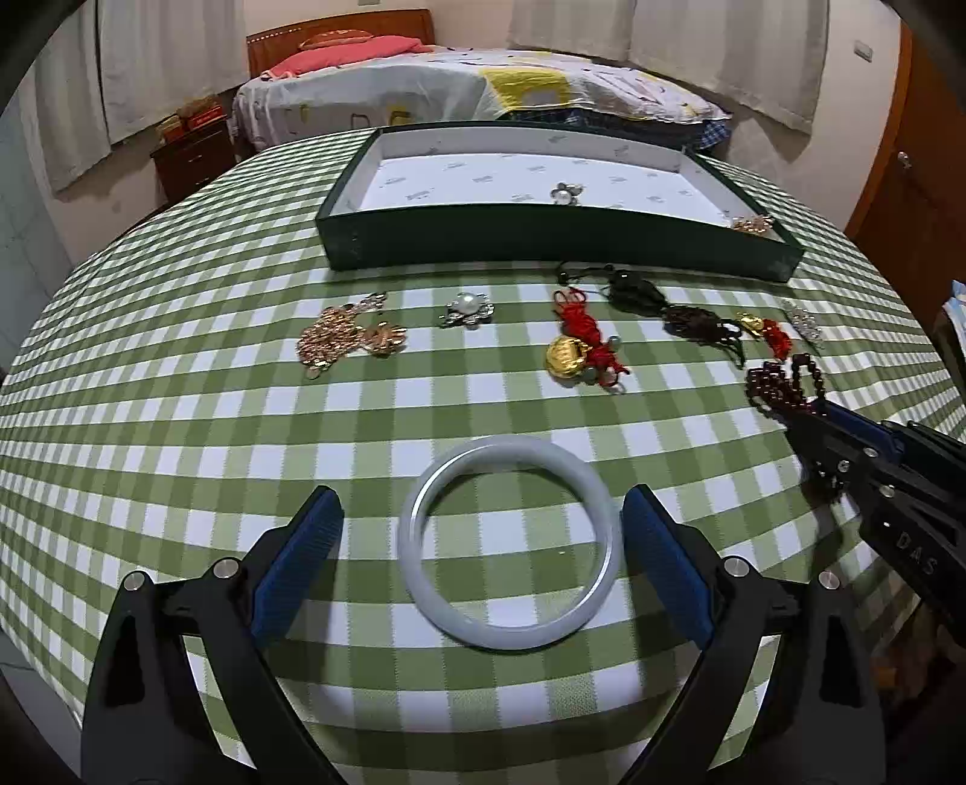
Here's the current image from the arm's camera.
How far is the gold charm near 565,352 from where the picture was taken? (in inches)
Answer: about 5.9 inches
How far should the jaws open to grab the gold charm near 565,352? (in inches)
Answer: about 0.7 inches
